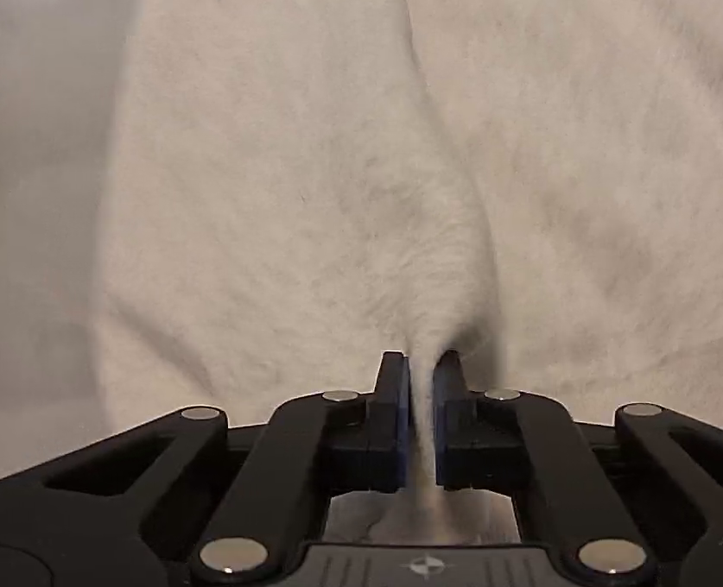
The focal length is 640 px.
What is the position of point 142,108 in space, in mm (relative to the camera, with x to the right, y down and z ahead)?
(-92, -74, 248)

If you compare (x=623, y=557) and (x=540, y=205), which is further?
(x=540, y=205)

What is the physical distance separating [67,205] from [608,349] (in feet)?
0.762

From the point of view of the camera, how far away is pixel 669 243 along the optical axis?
232 millimetres

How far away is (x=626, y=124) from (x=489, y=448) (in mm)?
209

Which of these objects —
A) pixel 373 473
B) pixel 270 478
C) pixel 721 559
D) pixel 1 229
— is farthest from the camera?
pixel 1 229

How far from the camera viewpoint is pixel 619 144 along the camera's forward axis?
25.5 cm

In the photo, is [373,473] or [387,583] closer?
[387,583]

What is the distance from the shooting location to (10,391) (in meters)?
0.231

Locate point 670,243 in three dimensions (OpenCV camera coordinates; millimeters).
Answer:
(120, -17, 232)

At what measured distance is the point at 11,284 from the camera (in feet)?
0.828

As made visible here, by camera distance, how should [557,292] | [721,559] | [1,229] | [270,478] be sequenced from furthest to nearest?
1. [1,229]
2. [557,292]
3. [270,478]
4. [721,559]

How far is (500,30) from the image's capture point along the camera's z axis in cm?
28.9

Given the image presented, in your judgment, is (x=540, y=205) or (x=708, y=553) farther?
(x=540, y=205)

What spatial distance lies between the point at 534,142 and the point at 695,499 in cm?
21.1

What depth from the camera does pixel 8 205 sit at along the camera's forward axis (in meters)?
0.271

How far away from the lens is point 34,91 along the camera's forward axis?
301 millimetres

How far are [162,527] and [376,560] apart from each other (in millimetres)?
28

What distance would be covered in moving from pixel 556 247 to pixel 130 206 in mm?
161

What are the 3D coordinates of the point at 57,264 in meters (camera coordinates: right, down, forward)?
(-0.130, -0.009, 0.255)

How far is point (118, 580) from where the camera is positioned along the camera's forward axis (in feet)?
0.195

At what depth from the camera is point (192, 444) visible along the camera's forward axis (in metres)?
0.091
